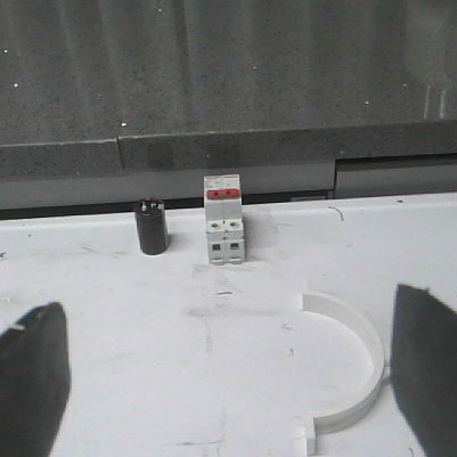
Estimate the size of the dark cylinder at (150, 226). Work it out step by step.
Real size ≈ 5.6 cm
Edges: (148, 200), (154, 254)
Size in pixels = √((154 - 148)² + (254 - 200)²) = 54 px
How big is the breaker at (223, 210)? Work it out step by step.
Real size ≈ 8.3 cm
Edges: (221, 176), (227, 262)
Size in pixels = √((227 - 221)² + (262 - 176)²) = 86 px
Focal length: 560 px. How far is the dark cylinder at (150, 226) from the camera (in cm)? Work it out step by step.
Distance from the camera = focal length × real size / size in pixels = 560 × 5.6 / 54 = 58.1 cm
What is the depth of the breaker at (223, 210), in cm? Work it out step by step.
Distance from the camera = focal length × real size / size in pixels = 560 × 8.3 / 86 = 54.0 cm
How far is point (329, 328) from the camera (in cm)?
47.3
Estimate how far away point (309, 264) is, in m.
0.538
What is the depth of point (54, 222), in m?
0.615
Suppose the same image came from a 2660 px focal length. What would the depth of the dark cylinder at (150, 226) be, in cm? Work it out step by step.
Distance from the camera = focal length × real size / size in pixels = 2660 × 5.6 / 54 = 275.9 cm
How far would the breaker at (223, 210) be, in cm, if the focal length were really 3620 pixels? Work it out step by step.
Distance from the camera = focal length × real size / size in pixels = 3620 × 8.3 / 86 = 349.4 cm
